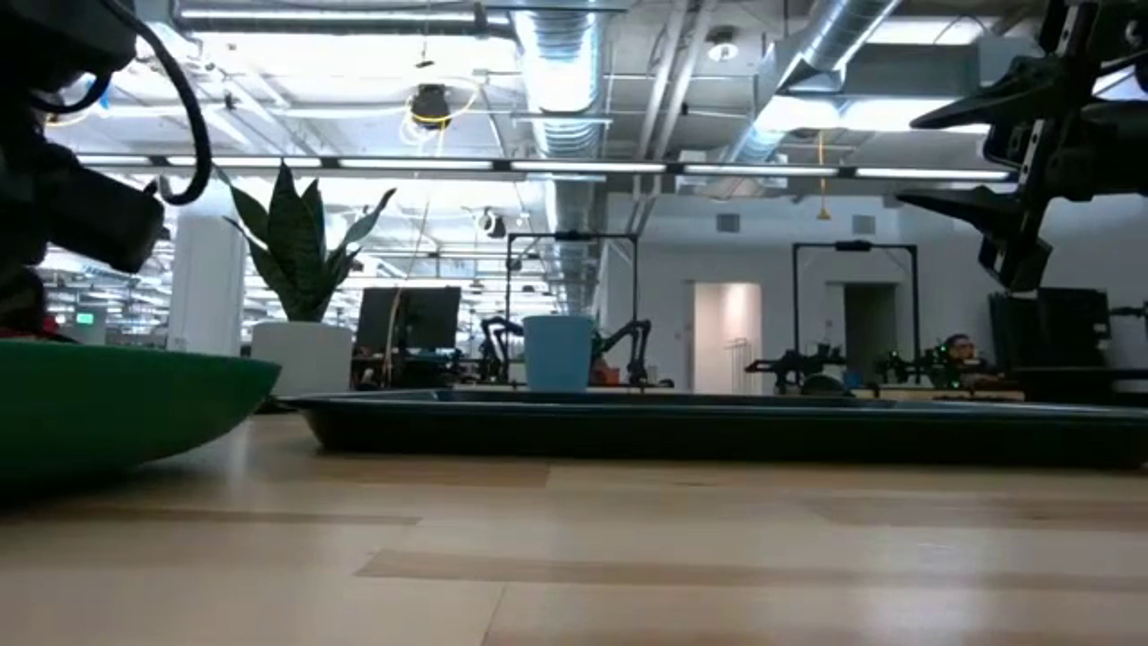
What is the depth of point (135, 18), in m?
0.30
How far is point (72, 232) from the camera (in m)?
0.32
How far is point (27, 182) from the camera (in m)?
0.29
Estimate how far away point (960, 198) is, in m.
0.41
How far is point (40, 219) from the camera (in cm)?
31.0
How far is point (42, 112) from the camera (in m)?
0.32
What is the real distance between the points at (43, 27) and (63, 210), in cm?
8.6
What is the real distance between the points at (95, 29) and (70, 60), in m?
0.02
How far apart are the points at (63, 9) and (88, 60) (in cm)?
2.9
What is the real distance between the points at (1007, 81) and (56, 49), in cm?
52.9
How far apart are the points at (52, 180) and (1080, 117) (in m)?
0.58
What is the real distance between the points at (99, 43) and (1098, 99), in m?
0.58
